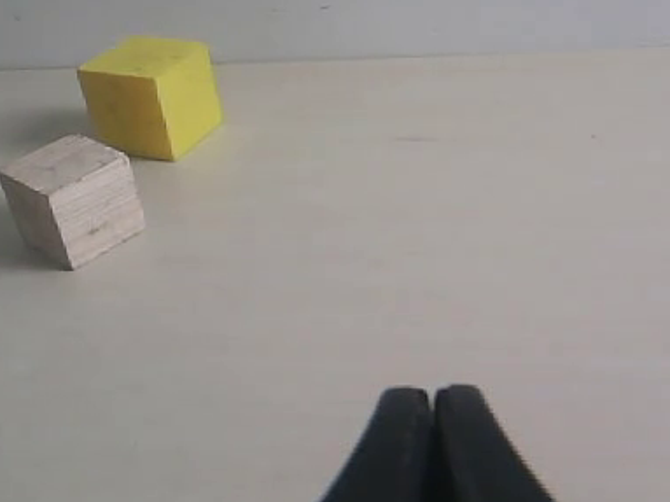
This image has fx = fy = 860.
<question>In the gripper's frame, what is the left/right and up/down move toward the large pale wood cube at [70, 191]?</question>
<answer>Left: 181 mm, down: 76 mm.</answer>
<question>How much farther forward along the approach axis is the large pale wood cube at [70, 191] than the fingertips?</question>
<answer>332 mm.</answer>
